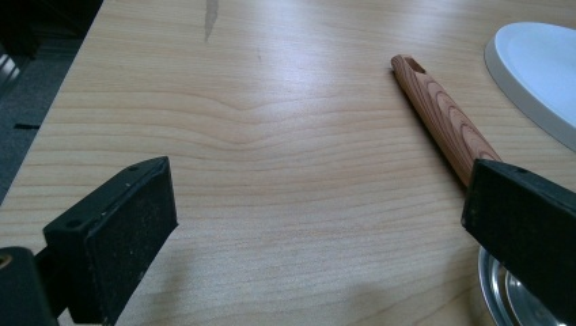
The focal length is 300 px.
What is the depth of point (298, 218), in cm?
12.6
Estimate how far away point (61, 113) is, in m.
0.14
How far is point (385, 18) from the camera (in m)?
0.26
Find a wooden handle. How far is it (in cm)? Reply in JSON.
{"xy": [465, 146], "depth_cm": 14.9}
